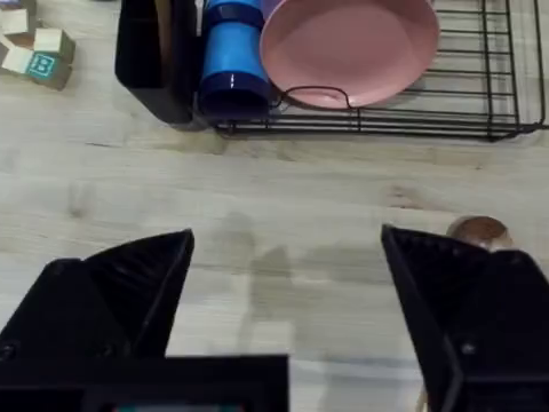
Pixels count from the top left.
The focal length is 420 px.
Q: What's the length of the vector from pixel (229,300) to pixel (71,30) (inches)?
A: Somewhere around 15.5 inches.
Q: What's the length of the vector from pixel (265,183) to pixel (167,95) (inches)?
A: Somewhere around 6.2 inches.
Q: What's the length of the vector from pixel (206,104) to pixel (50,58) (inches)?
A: Somewhere around 8.0 inches.
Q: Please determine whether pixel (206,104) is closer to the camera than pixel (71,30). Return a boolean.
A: True
